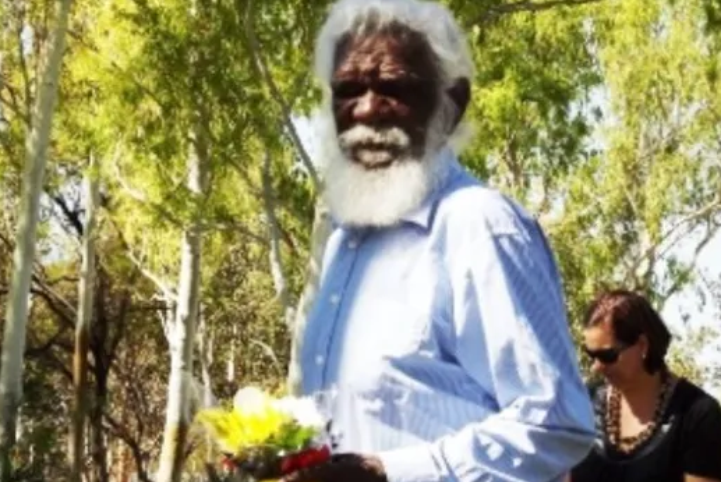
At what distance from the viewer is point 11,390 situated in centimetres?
2476

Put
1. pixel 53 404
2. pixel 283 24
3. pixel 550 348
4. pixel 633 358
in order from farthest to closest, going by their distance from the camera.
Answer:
pixel 53 404 → pixel 283 24 → pixel 633 358 → pixel 550 348

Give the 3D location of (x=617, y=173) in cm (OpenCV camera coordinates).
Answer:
(482, -127, 4005)

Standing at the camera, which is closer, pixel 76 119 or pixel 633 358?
pixel 633 358

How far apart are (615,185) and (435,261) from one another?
38034 millimetres

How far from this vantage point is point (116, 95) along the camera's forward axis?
24.2 metres

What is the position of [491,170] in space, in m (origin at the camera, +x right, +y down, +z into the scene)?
(1.95, -1.05, 31.74)

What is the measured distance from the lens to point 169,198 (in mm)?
24744

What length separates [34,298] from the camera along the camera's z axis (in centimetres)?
4288

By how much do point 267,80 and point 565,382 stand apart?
19478mm

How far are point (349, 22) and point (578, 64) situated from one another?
102 ft

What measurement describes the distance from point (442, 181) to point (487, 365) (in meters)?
0.27

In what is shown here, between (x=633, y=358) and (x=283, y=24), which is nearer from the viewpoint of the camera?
(x=633, y=358)

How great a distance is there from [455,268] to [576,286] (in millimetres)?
36896

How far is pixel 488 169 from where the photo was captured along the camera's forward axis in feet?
92.1

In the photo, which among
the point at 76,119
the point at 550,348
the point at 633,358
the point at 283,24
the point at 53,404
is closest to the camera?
the point at 550,348

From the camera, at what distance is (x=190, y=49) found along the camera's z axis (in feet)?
75.3

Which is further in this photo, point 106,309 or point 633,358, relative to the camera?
point 106,309

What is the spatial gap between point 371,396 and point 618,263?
38.2 metres

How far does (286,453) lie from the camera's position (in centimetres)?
230

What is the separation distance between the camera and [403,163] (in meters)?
2.44

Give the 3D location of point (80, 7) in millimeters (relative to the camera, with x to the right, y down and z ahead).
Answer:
(-3958, -3298, 30183)

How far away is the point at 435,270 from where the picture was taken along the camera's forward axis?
234 centimetres
